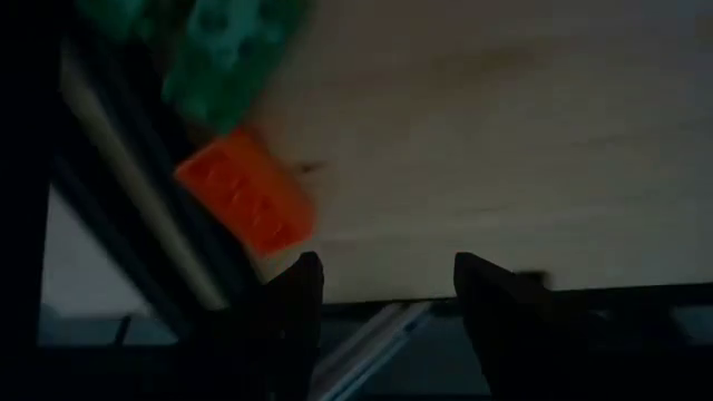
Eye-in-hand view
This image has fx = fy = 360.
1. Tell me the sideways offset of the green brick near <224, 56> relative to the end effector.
62mm left
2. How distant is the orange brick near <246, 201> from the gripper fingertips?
96mm
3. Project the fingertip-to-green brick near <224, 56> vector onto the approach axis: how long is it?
52mm
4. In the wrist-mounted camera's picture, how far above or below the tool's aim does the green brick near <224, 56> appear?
62mm up
